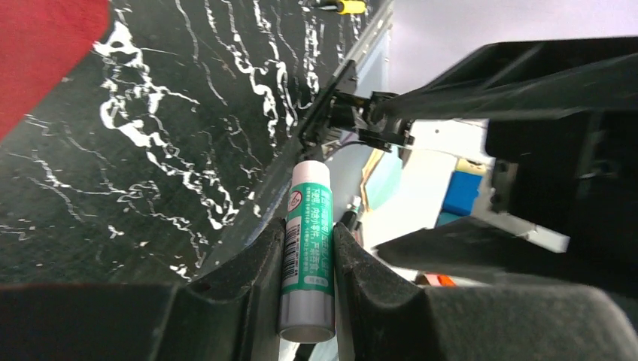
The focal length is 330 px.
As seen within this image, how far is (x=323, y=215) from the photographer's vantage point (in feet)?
0.431

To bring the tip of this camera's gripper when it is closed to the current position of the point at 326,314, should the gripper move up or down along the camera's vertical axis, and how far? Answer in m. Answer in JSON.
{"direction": "down", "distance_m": 0.024}

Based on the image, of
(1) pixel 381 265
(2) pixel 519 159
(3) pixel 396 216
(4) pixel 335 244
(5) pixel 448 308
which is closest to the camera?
(5) pixel 448 308

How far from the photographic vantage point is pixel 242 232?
0.449 m

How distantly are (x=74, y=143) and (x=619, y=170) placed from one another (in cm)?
31.3

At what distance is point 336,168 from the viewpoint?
701mm

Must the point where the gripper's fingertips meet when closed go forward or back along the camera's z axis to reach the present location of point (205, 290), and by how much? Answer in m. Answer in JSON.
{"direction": "back", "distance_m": 0.079}

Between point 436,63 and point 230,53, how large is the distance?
56.3cm

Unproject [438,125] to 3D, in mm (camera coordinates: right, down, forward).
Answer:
(186, -86, 483)

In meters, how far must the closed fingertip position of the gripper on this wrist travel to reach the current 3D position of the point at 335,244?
0.034

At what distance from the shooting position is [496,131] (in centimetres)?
17.7

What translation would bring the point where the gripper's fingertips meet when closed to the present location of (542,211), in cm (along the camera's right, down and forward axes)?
(13.0, -0.2, 3.0)

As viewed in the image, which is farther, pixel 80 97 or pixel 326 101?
pixel 326 101

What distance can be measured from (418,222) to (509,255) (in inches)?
94.42

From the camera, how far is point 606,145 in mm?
147

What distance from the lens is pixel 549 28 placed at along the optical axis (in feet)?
1.870

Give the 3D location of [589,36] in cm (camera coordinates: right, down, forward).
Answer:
(47.6, -25.4, 55.4)

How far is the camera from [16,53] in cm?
17.9

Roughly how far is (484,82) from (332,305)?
0.406 feet

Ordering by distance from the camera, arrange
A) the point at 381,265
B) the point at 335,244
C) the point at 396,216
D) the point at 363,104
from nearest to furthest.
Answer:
1. the point at 381,265
2. the point at 335,244
3. the point at 363,104
4. the point at 396,216

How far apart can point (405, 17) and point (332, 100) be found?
11.59 inches

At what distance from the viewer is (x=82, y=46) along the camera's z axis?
0.206m

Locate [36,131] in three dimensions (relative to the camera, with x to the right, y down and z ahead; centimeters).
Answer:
(-17.2, -3.2, 20.0)

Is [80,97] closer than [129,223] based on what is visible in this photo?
Yes

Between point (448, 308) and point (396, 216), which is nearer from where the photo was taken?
point (448, 308)

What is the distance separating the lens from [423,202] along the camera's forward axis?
8.257 feet

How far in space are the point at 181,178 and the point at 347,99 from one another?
1.051 ft
